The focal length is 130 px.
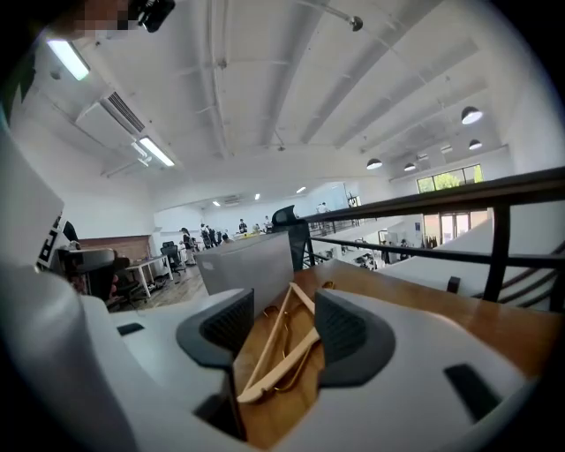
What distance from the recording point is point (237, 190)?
3.98 meters

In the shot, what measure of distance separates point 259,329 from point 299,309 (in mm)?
138

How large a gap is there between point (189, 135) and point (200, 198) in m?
1.84

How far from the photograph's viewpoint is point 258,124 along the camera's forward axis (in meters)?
2.90

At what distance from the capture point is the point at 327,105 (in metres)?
2.67

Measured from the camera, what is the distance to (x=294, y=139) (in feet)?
13.56

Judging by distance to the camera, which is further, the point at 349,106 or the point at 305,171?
the point at 305,171

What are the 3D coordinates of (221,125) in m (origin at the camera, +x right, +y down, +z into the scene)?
(-1.321, -2.125, 2.365)

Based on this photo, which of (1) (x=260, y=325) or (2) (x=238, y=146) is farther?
(2) (x=238, y=146)

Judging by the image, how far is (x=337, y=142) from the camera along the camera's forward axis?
4.39 metres

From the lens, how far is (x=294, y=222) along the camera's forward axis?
1159 mm

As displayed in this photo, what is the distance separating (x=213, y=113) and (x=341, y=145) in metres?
4.33

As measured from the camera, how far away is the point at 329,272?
602mm

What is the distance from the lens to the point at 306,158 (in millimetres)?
4558

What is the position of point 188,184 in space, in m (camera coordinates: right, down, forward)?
(-2.919, -1.202, 3.579)

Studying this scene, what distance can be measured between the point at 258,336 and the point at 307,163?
5047 millimetres

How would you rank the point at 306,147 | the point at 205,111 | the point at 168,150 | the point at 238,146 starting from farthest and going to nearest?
1. the point at 306,147
2. the point at 238,146
3. the point at 168,150
4. the point at 205,111
